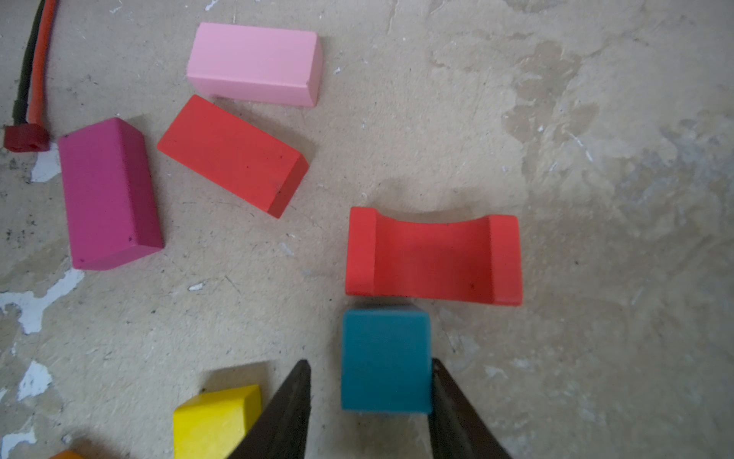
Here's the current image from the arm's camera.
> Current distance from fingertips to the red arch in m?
~0.05 metres
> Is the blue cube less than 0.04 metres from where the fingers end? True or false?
True
